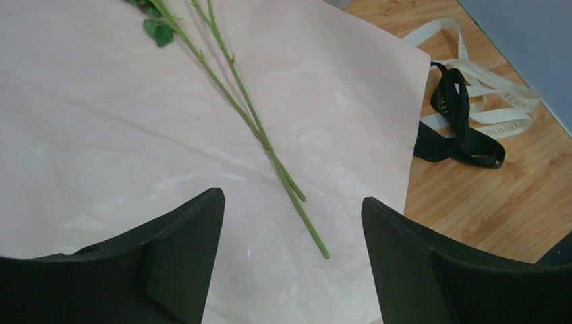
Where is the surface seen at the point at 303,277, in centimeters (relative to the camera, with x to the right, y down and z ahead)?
(1.2, 11.3, 29.2)

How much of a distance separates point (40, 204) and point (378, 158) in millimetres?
353

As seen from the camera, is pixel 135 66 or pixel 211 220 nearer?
pixel 211 220

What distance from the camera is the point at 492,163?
1.280 feet

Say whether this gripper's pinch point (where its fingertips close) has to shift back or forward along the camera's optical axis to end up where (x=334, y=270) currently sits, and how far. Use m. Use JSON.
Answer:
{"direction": "forward", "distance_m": 0.152}

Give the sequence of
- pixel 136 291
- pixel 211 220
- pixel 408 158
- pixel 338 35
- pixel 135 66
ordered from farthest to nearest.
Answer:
pixel 338 35 → pixel 408 158 → pixel 135 66 → pixel 211 220 → pixel 136 291

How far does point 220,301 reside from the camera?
0.875 feet

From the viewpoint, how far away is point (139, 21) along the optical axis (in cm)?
36.1

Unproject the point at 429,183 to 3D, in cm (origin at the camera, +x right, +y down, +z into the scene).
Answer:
(17.7, 2.3, 37.2)

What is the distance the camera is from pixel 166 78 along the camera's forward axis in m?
0.34

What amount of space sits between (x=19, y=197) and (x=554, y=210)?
63.1 cm

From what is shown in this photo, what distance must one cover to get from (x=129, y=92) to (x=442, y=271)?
0.35m

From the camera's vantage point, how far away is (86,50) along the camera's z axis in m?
0.33

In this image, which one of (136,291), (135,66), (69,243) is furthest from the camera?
(135,66)

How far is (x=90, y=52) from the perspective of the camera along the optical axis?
330mm

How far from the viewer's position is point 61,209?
26.4 centimetres

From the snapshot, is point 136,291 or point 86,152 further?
point 86,152

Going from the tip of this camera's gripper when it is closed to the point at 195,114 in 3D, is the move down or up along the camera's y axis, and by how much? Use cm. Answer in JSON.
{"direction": "up", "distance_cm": 7.6}

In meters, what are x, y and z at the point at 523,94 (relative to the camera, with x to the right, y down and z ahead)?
(0.349, -0.106, 0.431)

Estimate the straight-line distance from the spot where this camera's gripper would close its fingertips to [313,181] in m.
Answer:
0.18

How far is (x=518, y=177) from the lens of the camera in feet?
1.35

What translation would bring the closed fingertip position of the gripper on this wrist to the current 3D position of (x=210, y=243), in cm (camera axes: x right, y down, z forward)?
(-3.5, 1.6, -2.1)

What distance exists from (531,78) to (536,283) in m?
0.64

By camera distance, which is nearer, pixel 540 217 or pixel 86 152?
pixel 86 152

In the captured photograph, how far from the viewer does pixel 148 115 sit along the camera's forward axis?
1.042 feet

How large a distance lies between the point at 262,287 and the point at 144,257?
0.745 feet

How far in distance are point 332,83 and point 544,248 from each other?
0.35 meters
